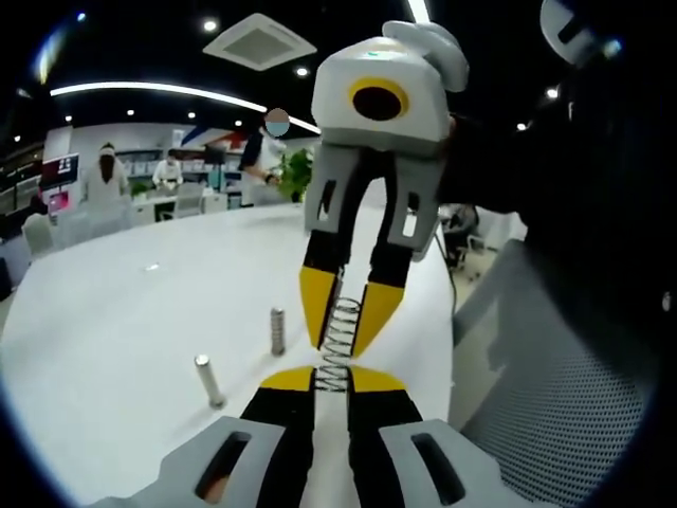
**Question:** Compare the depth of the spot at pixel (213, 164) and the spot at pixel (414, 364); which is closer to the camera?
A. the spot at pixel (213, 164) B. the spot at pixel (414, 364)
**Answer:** B.

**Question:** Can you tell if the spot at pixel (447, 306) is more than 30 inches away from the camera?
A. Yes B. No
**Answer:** B.

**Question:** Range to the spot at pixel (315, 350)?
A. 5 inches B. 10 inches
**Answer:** B.

